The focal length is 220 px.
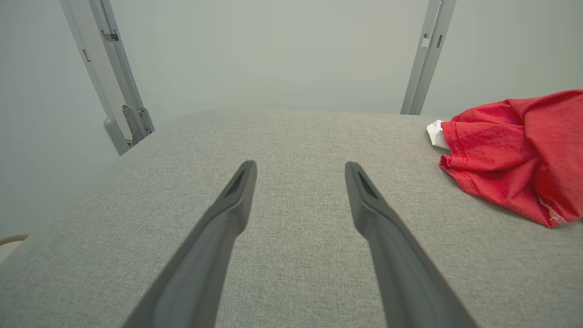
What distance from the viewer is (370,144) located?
0.347 m

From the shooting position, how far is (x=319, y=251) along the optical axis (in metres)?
0.205

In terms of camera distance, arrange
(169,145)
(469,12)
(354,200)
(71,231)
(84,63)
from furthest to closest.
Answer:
(84,63), (469,12), (169,145), (71,231), (354,200)

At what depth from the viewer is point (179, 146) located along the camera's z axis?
0.359 metres

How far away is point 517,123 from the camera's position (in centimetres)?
27.5

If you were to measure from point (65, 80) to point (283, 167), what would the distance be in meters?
0.720

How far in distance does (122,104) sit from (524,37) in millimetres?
1327

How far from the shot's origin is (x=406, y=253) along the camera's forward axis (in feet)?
0.208

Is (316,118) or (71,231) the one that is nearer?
(71,231)

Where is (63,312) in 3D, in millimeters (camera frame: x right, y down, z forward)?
(-184, 126, 167)

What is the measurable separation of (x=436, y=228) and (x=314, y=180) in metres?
0.138

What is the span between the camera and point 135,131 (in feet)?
2.952

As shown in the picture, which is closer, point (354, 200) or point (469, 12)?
point (354, 200)

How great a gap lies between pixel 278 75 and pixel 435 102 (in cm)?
53.8

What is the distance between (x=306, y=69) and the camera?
2.378 feet

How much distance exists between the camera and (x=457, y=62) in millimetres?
669

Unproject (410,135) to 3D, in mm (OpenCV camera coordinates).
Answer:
(202, -37, 375)
